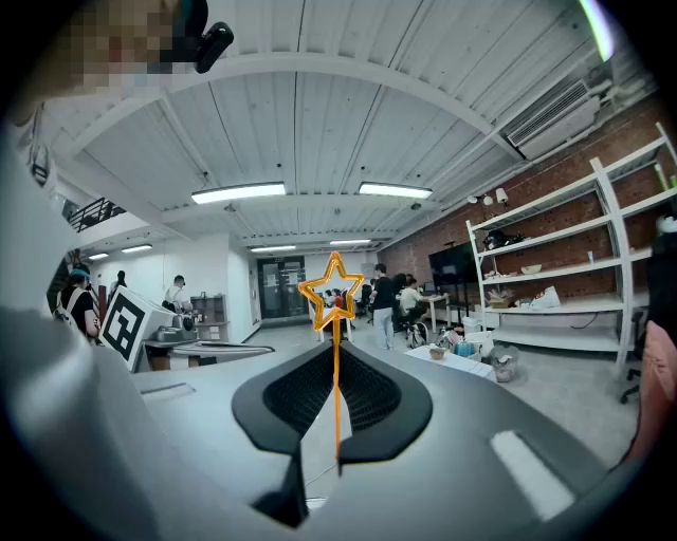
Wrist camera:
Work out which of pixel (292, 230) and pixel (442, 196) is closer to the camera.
pixel (442, 196)
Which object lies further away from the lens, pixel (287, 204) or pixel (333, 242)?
pixel (333, 242)
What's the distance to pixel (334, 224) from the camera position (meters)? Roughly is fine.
about 4.1 metres
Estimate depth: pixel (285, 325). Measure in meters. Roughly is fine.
about 5.2 metres
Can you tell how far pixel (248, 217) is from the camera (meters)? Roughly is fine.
about 3.0 metres
